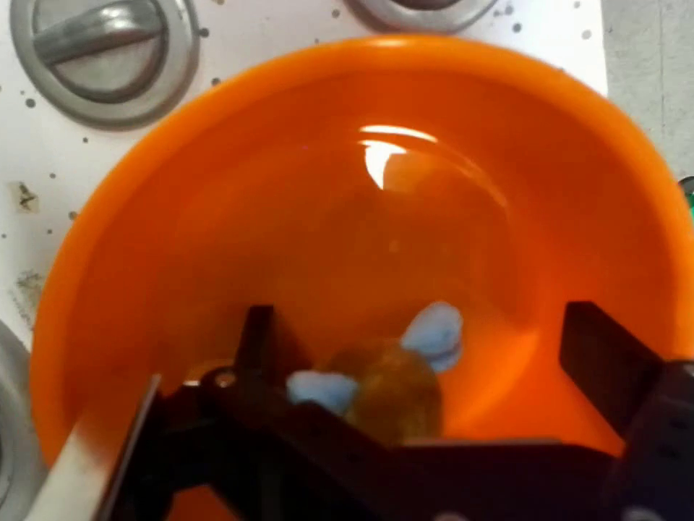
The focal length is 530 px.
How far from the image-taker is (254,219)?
0.529 feet

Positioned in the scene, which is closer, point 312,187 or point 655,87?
point 312,187

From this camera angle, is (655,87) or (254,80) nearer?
(254,80)

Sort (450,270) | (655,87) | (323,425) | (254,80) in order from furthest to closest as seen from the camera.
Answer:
(655,87) > (450,270) > (254,80) > (323,425)

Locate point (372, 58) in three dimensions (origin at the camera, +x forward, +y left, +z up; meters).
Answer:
(0.113, -0.005, 0.043)

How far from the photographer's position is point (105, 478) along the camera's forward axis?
0.083 meters

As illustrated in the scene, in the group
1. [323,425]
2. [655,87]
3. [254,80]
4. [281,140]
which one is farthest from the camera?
[655,87]

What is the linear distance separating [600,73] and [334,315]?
11.4 cm

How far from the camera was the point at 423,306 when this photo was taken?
17.4 centimetres

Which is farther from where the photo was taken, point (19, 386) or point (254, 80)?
point (19, 386)

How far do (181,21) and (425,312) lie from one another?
0.376 ft

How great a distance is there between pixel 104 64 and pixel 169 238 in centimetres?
5.3

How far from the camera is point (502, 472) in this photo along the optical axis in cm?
8.9

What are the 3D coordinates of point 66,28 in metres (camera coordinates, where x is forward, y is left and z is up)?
(0.146, 0.078, 0.065)

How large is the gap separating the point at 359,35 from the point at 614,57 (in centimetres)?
82.1

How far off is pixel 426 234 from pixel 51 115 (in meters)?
0.123

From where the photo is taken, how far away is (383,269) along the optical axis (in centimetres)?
17.0

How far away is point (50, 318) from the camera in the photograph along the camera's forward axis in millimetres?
127

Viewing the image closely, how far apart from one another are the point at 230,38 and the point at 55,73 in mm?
52

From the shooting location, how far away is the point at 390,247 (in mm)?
167

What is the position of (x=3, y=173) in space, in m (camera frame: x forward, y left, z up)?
(0.169, 0.111, 0.028)

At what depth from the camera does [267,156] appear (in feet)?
0.497

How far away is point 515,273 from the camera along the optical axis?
0.558 feet
